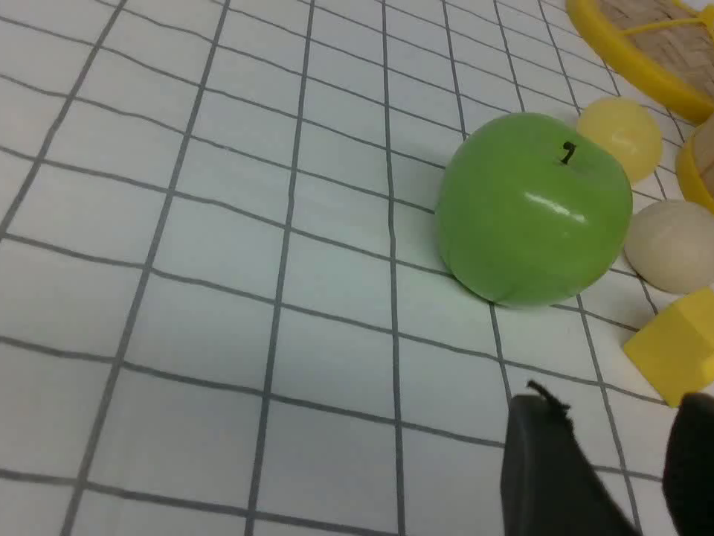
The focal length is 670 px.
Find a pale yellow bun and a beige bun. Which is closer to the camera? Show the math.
Pale yellow bun: pixel (620, 136), depth ~ 38.2 cm
Beige bun: pixel (677, 246), depth ~ 33.7 cm
Depths: 33.7 < 38.2
Closer: beige bun
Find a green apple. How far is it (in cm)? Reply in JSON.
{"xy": [532, 208], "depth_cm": 25.1}
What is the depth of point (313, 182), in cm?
30.5
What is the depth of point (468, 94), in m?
0.409
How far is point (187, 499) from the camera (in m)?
0.196
